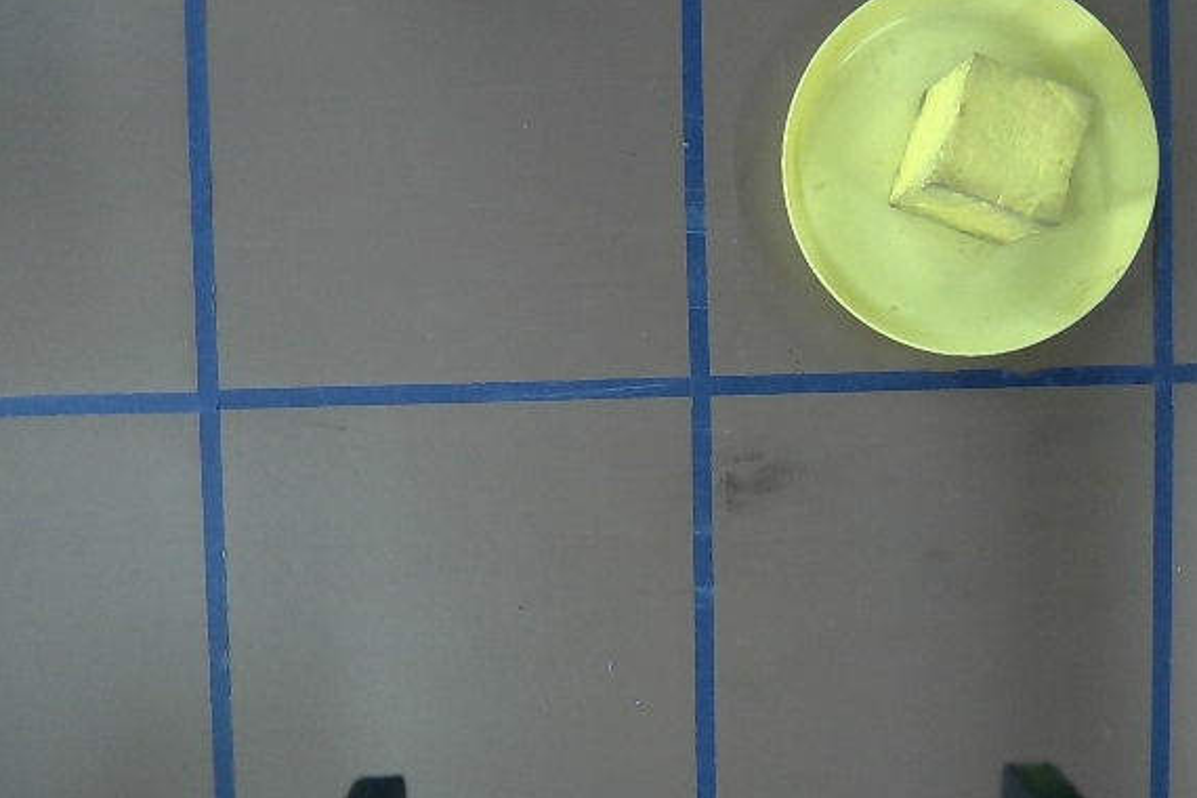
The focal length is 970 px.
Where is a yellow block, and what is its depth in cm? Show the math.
Position in the image: (992, 145)
Edge pixels: (965, 234), (1019, 73)
Span in the image = √((1019 − 965)² + (234 − 73)²) = 170 px
True span ≈ 7.7 cm
Distance from the camera = focal length × true span / span in the image = 970 × 7.7 / 170 = 43.9 cm
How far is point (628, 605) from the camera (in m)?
0.49
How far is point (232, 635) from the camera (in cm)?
48.5
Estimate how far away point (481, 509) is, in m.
0.49
